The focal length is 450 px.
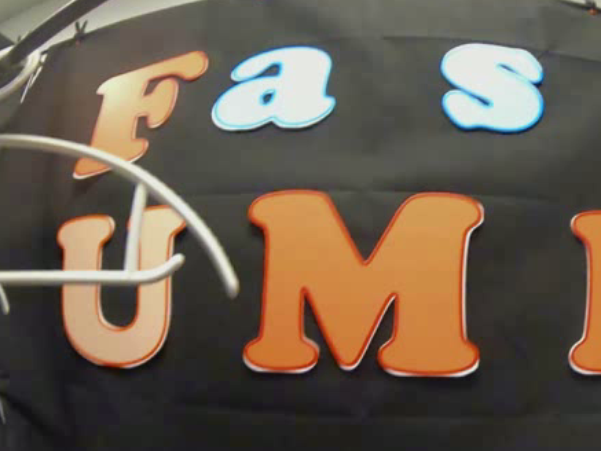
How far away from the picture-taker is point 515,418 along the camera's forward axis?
0.595 m

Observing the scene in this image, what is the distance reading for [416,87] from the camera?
80.2 centimetres

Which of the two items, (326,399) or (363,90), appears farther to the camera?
(363,90)

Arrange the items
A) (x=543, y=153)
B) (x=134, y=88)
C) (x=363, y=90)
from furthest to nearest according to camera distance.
(x=134, y=88) → (x=363, y=90) → (x=543, y=153)

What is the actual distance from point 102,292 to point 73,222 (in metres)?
0.180

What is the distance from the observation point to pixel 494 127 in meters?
0.739

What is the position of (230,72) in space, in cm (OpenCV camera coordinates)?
(-16.5, -38.0, 90.4)

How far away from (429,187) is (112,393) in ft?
2.430

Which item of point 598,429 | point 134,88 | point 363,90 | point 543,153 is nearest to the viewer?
point 598,429

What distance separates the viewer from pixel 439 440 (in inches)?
24.15

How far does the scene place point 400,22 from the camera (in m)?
0.881

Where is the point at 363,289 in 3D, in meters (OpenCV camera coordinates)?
(0.101, 0.116, 0.694)

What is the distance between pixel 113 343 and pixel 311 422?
0.426 metres

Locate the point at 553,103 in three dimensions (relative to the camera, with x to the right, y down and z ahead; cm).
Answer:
(46.2, -30.2, 74.0)

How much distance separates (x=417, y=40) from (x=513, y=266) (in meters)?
0.575

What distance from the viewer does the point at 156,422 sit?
2.409ft

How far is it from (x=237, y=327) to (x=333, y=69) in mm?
592

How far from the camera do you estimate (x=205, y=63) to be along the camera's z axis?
931mm

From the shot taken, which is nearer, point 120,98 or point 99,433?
point 99,433

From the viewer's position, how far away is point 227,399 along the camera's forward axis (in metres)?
0.714

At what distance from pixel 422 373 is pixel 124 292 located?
580 millimetres

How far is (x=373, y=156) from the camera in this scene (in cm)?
76.1

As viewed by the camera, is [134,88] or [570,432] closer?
[570,432]
